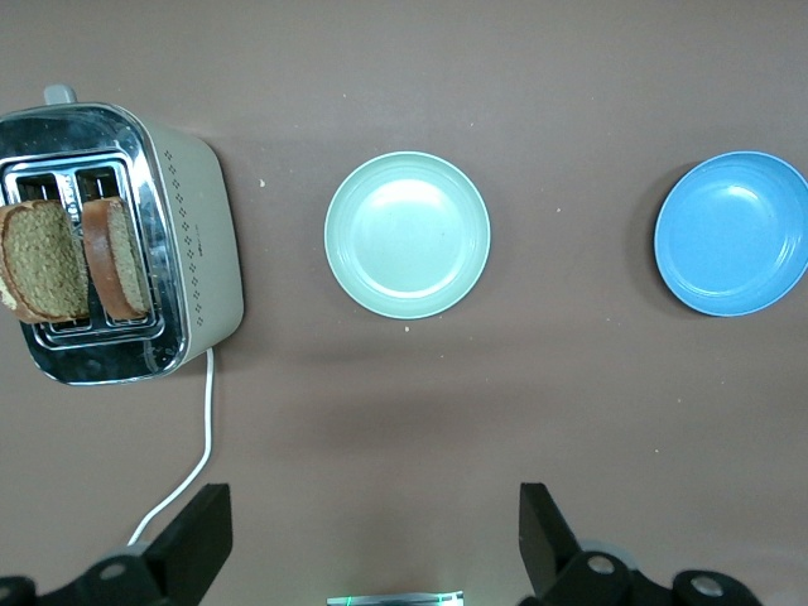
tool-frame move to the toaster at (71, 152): 279 millimetres to the left, 173 millimetres up, 266 millimetres forward
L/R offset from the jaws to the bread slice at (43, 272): 305 millimetres to the left
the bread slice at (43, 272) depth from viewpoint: 418 millimetres
